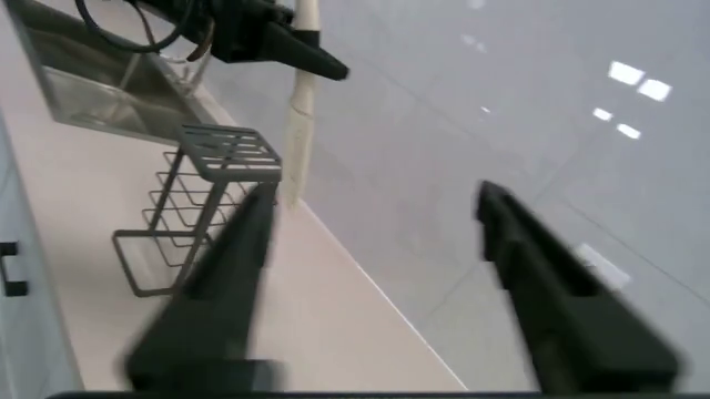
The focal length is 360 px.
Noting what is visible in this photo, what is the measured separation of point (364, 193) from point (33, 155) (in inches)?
24.71

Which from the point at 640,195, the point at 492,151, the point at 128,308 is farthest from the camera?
the point at 492,151

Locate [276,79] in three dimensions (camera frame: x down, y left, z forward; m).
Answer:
(-0.373, 0.230, 1.091)

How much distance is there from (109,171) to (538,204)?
0.764 metres

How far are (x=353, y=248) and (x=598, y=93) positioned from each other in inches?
23.39

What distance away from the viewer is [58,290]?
0.405 m

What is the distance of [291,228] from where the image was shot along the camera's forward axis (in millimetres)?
783

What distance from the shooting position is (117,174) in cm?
62.5

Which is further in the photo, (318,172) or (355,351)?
(318,172)

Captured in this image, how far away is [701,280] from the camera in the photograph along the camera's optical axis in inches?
20.23

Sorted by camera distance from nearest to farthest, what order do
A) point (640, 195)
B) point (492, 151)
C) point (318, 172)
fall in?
point (640, 195)
point (492, 151)
point (318, 172)

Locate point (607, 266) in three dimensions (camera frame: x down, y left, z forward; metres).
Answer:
(0.107, -0.418, 0.582)

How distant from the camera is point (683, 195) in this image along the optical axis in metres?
0.526

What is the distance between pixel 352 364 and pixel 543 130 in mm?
521

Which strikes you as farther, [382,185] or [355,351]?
[382,185]

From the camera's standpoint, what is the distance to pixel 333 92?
3.154 ft

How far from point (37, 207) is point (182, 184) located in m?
0.236

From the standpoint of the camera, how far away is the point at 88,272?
444 millimetres

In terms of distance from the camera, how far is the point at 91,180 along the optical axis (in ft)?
1.905

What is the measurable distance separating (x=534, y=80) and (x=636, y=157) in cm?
21.3

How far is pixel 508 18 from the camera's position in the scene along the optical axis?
683mm

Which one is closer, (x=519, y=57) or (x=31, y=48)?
(x=519, y=57)

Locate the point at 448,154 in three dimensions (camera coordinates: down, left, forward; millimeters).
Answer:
(-98, -203, 754)
